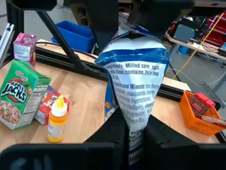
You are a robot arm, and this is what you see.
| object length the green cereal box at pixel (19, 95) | 125mm |
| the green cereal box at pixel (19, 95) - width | 82mm |
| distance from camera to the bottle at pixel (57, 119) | 280mm |
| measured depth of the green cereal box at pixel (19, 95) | 295mm |
